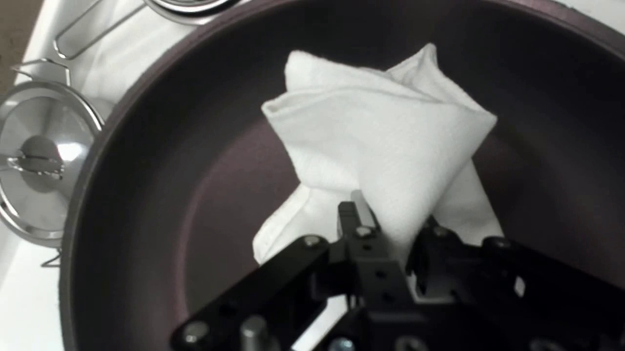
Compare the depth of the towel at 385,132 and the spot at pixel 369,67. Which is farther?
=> The spot at pixel 369,67, I'd say.
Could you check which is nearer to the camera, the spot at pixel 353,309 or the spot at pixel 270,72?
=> Looks like the spot at pixel 353,309.
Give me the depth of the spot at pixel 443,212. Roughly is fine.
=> About 161 mm from the camera.
